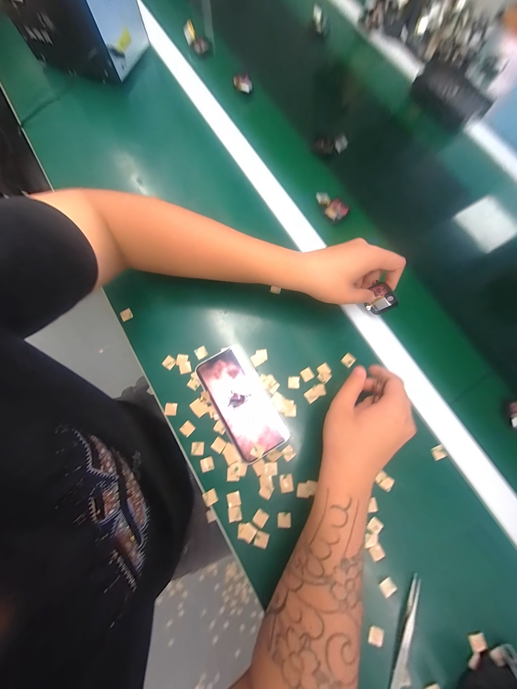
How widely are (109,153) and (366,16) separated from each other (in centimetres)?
65.3

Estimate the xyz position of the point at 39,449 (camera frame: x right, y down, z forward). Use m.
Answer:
(-0.166, 0.080, 0.171)

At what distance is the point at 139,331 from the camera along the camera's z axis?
33.6cm

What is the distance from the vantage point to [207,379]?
305 mm

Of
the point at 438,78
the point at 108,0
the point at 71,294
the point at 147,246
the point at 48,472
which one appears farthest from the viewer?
the point at 438,78

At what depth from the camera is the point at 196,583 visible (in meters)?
0.878

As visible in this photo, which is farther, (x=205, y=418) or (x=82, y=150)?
(x=82, y=150)

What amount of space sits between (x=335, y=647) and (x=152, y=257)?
1.373ft

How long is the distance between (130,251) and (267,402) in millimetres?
250

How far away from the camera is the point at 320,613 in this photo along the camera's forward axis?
200 mm

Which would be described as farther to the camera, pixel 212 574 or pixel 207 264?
pixel 212 574

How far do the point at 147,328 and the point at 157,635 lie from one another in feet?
3.972

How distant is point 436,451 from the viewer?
30.4 cm

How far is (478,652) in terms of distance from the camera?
256 millimetres

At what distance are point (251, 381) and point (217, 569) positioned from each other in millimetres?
1023

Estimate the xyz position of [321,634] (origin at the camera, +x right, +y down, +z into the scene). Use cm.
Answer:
(5.4, 25.0, 19.4)

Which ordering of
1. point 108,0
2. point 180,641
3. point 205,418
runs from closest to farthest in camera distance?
point 205,418 → point 108,0 → point 180,641

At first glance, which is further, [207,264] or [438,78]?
[438,78]

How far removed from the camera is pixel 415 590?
261 millimetres

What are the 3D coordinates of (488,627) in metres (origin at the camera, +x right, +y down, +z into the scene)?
(0.271, 0.332, 0.264)

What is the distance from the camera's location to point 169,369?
0.317 metres

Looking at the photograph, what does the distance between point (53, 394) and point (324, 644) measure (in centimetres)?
31.2

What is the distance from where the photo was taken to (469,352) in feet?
1.172
